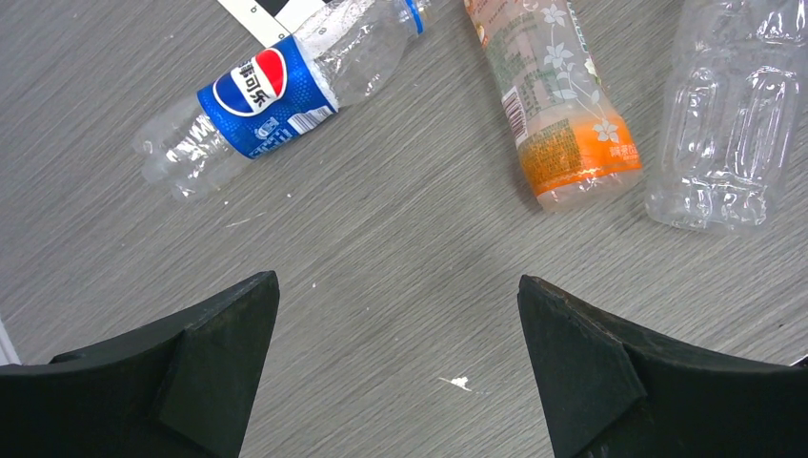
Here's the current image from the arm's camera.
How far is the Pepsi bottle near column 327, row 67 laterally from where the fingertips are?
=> 1.8 inches left
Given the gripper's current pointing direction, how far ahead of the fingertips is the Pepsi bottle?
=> approx. 6.8 inches
